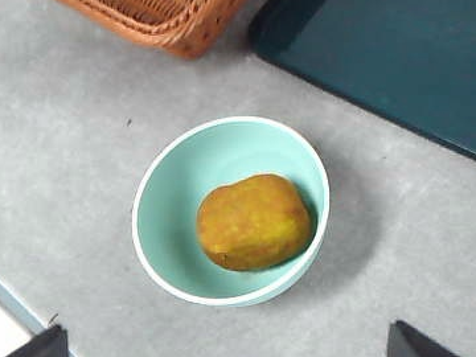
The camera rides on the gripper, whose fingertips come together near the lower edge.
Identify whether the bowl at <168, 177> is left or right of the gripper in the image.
left
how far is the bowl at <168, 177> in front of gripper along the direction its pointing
26.4 cm
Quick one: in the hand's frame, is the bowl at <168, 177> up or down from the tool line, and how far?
down by 5.6 cm
